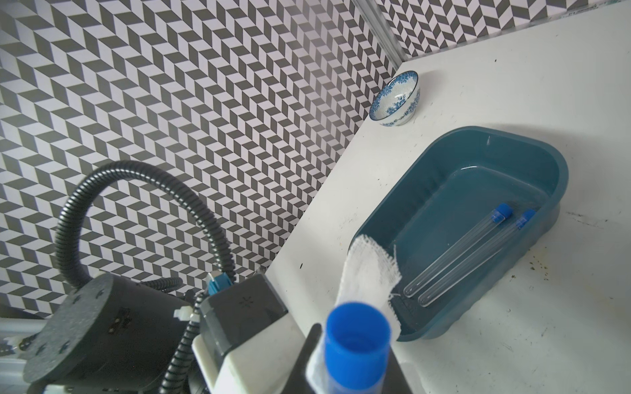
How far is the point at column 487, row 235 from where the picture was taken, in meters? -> 0.25 meters
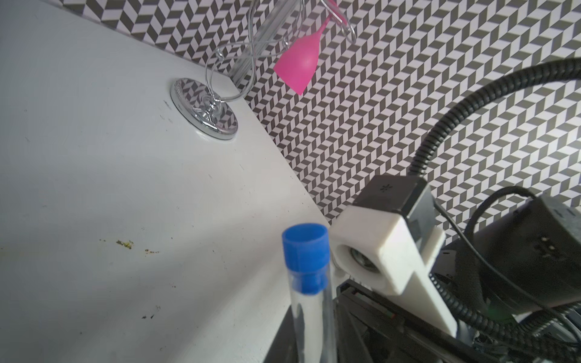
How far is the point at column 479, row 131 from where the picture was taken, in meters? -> 0.53 meters
